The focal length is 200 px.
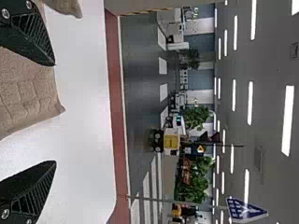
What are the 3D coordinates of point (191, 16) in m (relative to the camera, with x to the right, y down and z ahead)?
(2.430, -5.658, 12.104)

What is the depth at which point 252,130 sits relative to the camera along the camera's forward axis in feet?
19.610

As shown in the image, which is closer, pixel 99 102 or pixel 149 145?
pixel 99 102

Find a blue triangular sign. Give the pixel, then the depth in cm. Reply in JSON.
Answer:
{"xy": [246, 210], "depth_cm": 286.9}

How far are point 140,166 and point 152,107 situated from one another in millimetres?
1821

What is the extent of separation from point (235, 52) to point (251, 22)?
2116mm

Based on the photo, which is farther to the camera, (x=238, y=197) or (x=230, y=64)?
(x=230, y=64)

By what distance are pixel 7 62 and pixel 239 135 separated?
806.7cm

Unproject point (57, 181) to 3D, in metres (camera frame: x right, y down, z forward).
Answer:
(-0.175, 0.132, 0.372)

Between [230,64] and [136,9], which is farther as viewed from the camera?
[230,64]

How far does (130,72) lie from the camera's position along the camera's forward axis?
12.155 ft

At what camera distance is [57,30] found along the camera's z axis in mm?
374

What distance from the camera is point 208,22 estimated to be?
12958 millimetres

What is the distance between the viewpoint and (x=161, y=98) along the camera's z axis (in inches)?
274.64

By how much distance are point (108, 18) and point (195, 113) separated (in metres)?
7.235

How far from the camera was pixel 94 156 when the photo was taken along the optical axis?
0.522 meters

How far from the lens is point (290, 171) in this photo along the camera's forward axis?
374.0cm

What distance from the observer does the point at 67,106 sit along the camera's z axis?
0.403 meters
